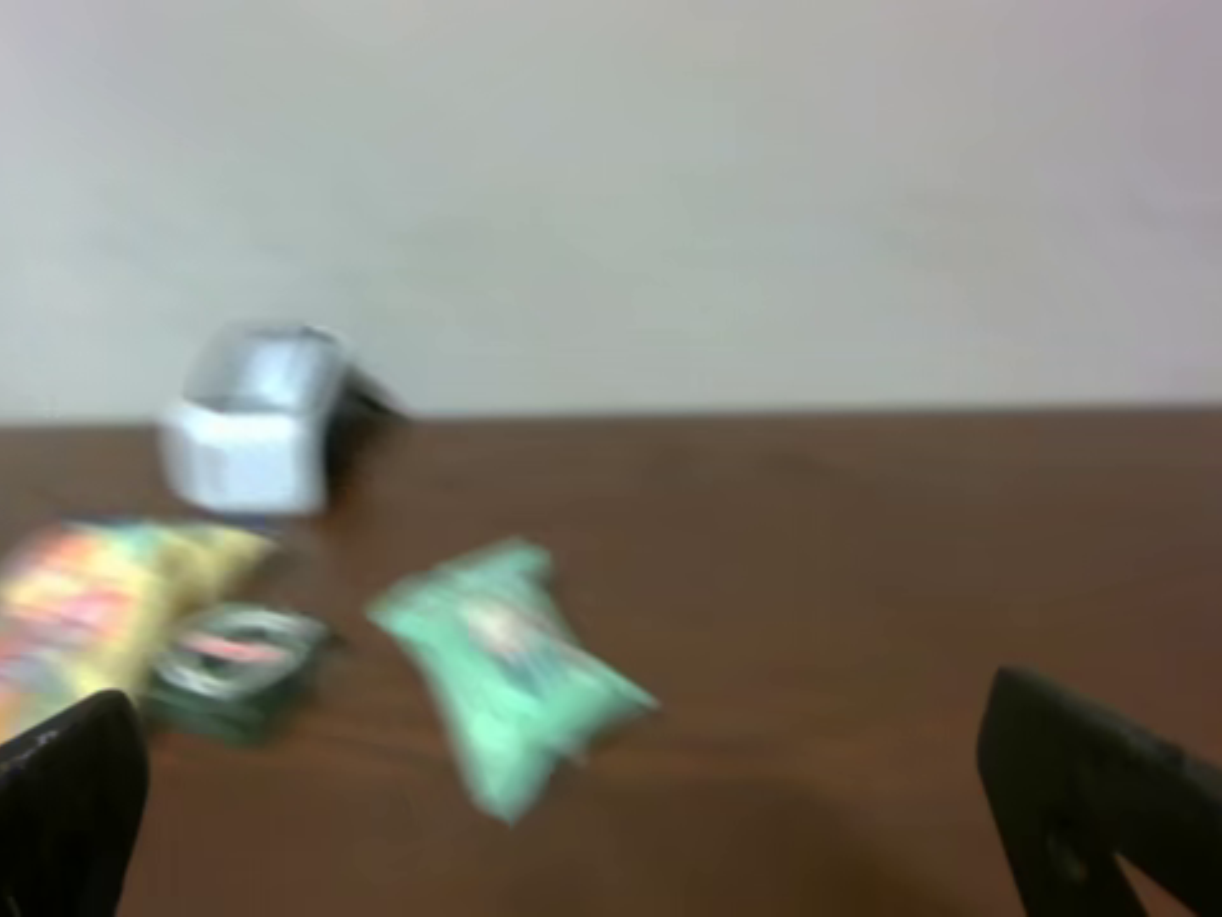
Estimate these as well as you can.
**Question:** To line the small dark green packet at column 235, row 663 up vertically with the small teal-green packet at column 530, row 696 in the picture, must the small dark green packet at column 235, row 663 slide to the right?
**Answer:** Yes.

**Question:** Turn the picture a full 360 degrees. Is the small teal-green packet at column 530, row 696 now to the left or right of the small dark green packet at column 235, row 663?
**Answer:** Right.

